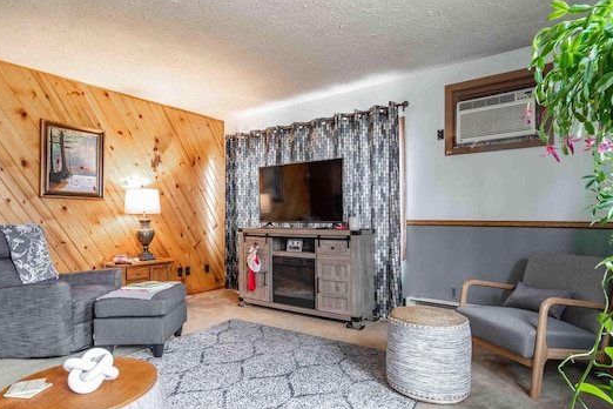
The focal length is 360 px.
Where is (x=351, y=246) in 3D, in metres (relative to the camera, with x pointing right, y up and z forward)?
(0.44, -0.41, 3.52)

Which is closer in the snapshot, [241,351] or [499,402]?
[499,402]

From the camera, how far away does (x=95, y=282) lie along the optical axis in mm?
3224

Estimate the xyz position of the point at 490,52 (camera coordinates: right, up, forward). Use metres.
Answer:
(1.64, 1.36, 3.37)

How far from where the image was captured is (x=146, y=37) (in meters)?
2.94

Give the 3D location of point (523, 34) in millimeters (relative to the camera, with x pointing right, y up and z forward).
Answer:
(1746, 1364, 3056)

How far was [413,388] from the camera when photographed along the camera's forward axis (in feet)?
6.73

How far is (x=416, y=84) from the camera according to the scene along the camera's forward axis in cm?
384

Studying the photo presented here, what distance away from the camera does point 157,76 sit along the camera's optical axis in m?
3.76

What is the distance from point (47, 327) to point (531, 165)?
13.5ft

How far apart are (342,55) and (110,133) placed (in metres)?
2.70

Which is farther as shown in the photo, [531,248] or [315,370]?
[531,248]

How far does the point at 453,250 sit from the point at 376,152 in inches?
49.9

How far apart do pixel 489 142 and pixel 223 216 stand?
360cm

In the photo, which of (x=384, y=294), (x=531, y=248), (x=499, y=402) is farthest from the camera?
(x=384, y=294)

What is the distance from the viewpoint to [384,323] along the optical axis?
3.59 metres

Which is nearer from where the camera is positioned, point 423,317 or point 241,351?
point 423,317

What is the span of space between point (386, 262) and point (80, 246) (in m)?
3.26

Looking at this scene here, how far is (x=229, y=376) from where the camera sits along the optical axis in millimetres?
2315

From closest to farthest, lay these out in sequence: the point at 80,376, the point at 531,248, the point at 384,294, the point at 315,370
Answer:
the point at 80,376 < the point at 315,370 < the point at 531,248 < the point at 384,294

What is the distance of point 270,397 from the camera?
6.71 feet

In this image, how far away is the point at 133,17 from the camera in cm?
265

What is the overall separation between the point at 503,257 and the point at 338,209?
164cm
